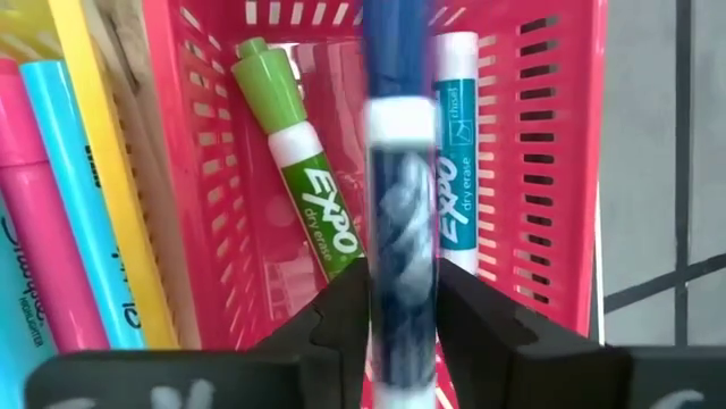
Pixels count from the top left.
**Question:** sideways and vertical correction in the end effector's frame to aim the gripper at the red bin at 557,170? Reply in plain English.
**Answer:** The sideways and vertical offset from the gripper's axis to the red bin at 557,170 is 5.2 centimetres right and 2.5 centimetres up.

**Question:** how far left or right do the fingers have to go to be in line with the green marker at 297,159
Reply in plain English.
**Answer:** Centering the tool tip on the green marker at 297,159 calls for a sideways translation of 3.2 centimetres left.

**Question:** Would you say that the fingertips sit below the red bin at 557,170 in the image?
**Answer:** Yes.

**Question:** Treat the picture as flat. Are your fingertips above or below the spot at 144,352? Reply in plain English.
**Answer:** The fingertips appear above the spot at 144,352 in the picture.

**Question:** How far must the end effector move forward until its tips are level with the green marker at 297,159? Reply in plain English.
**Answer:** Only counting the approach direction, the green marker at 297,159 is forward of the fingertip plane by 2.3 centimetres.

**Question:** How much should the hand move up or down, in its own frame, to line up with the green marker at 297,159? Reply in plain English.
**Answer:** The up/down offset of the green marker at 297,159 from the tool axis, in the gripper frame, is 2.8 centimetres up.

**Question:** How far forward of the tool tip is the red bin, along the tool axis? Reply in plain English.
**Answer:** Moving straight along its axis, the tool tip reaches the level of the red bin after 1.9 centimetres.

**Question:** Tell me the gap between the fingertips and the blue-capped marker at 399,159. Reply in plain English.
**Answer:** The distance from the fingertips to the blue-capped marker at 399,159 is 4.6 centimetres.

